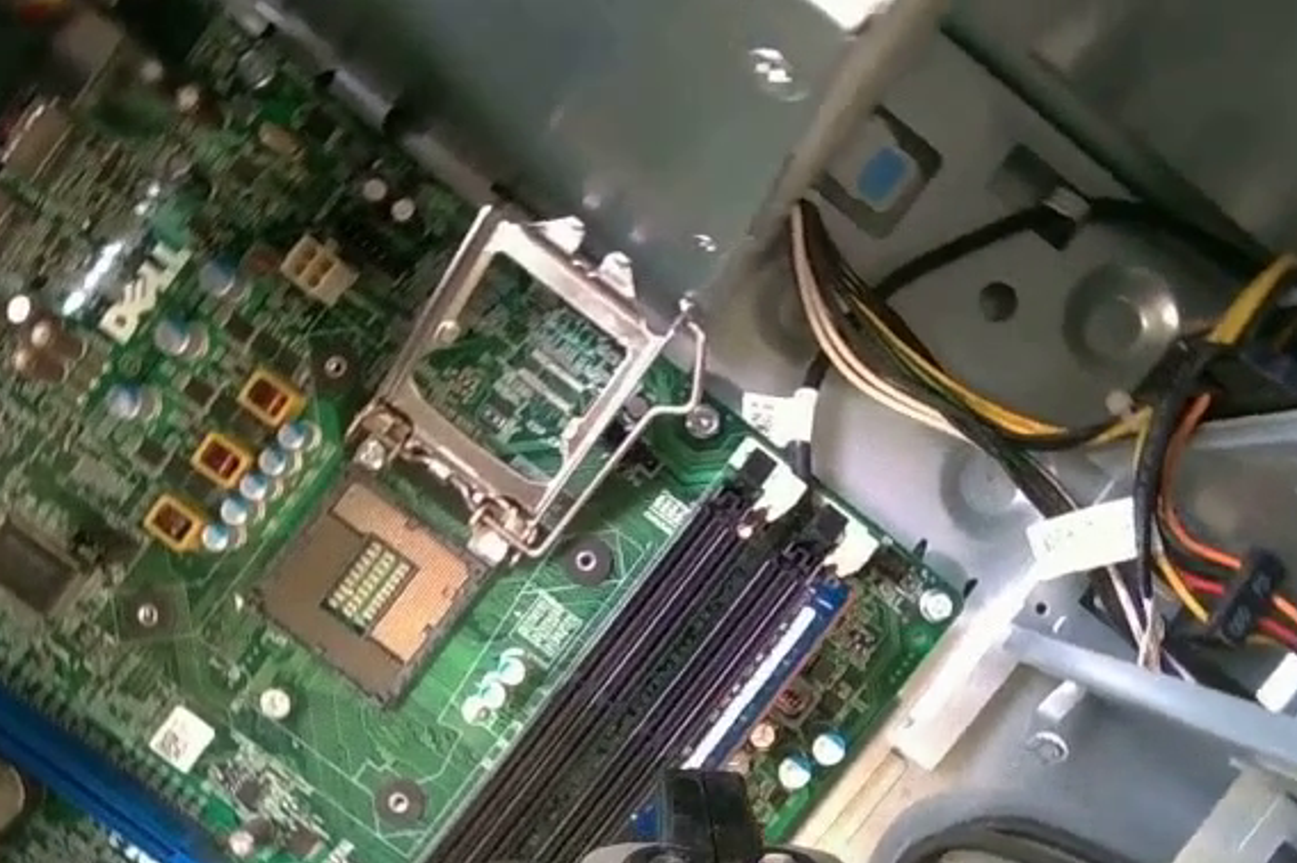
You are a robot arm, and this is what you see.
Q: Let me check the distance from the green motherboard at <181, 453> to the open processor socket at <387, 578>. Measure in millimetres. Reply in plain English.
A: Between the green motherboard at <181, 453> and the open processor socket at <387, 578>, the distance is 57 millimetres.
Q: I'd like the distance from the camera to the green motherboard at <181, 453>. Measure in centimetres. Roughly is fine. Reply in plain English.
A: The range from the camera to the green motherboard at <181, 453> is 21 centimetres.
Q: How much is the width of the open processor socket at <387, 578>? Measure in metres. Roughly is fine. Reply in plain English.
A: A grasp on the open processor socket at <387, 578> requires a jaw opening of about 0.04 metres.
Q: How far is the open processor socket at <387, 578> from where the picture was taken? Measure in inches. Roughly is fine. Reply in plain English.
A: From the viewpoint of this photo, the open processor socket at <387, 578> is 9 inches away.
